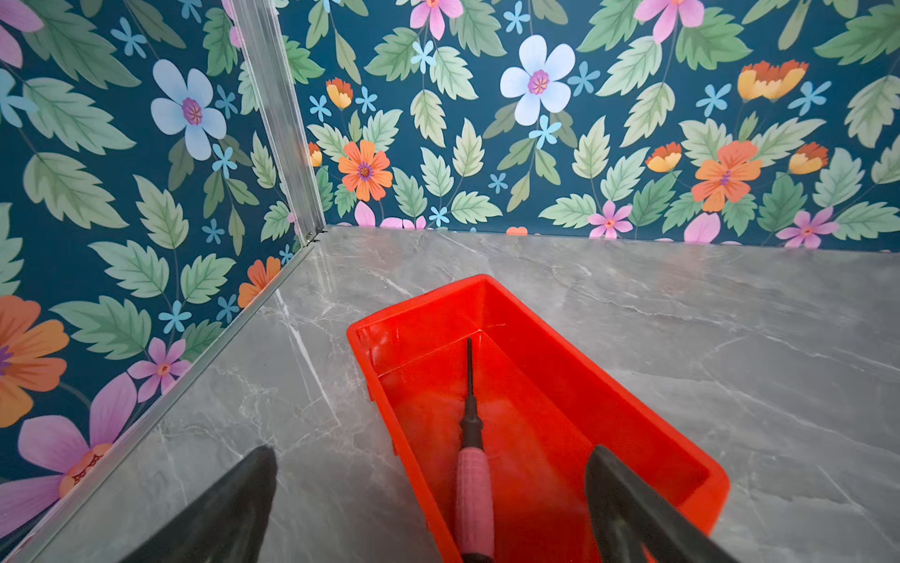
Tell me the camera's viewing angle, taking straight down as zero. approximately 55 deg
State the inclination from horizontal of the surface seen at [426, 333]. approximately 88 deg
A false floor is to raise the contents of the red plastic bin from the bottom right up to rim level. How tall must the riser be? approximately 5.7 cm
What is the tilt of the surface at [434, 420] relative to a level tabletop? approximately 1 deg
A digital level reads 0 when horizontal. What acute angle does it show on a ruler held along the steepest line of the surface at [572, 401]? approximately 87 deg
